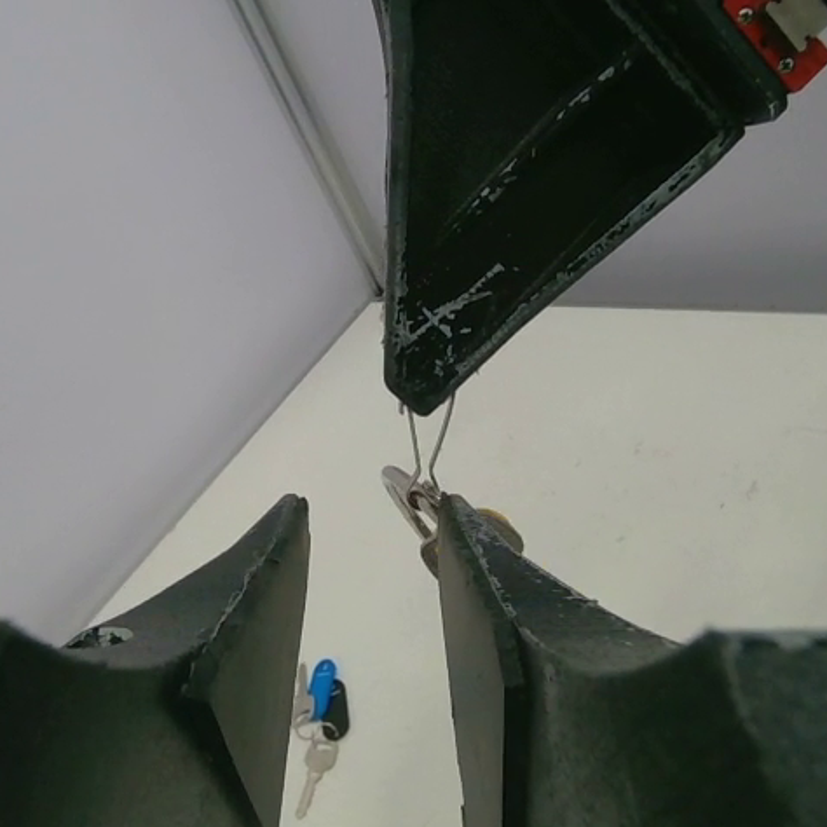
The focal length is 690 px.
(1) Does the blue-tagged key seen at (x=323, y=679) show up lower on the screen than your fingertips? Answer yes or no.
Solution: yes
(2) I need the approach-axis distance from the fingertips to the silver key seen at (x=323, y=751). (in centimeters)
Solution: 5.0 cm
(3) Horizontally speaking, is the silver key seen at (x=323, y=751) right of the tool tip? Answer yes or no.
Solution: no
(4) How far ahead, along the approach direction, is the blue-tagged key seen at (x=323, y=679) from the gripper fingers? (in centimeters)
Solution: 10.3 cm
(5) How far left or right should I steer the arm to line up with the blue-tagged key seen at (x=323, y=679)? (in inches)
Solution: 1.6 in to the left
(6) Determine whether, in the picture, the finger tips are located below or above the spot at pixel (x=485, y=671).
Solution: above
